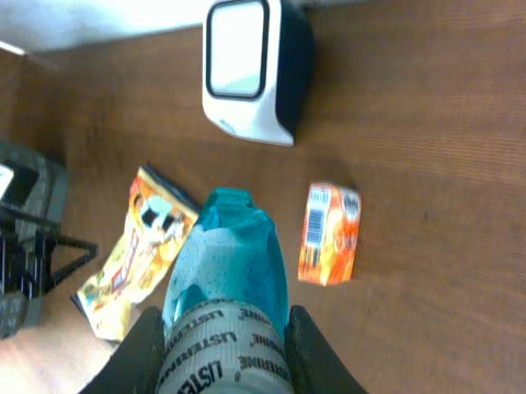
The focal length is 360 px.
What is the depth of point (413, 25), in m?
0.289
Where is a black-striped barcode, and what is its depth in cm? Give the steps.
Pixel: (315, 230)
Edge pixels: (313, 246), (316, 209)
Size in pixels = √((316 − 313)² + (246 − 209)²) = 37 px
Physical size ≈ 2.8 cm
Distance from the camera = focal length × physical size ÷ size in pixels = 360 × 2.8 ÷ 37 = 27.2 cm
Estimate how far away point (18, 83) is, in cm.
90.7
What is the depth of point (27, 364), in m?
0.688
